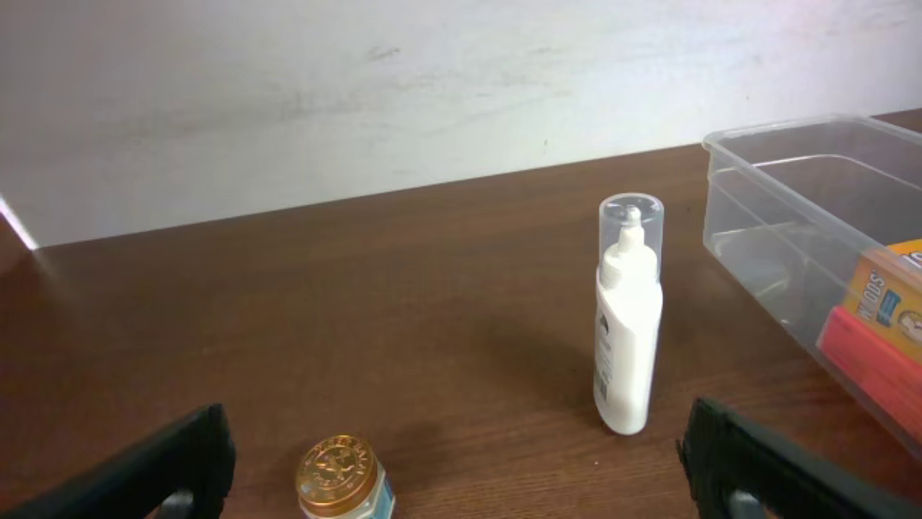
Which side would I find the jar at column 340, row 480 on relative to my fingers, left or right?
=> For the jar at column 340, row 480, it's left.
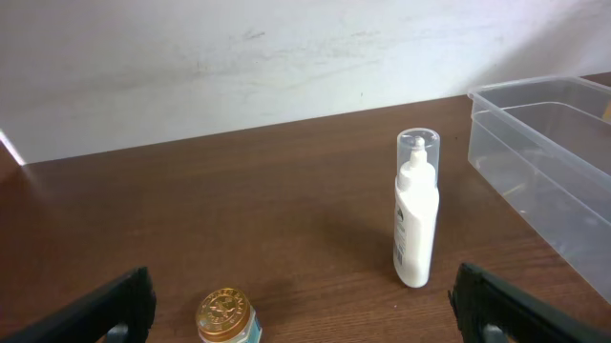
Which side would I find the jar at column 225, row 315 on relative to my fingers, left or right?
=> For the jar at column 225, row 315, it's left.
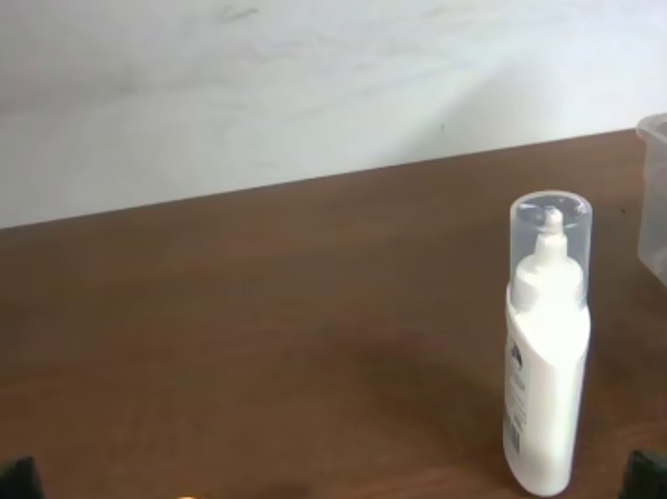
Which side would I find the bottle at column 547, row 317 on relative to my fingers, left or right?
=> For the bottle at column 547, row 317, it's right.
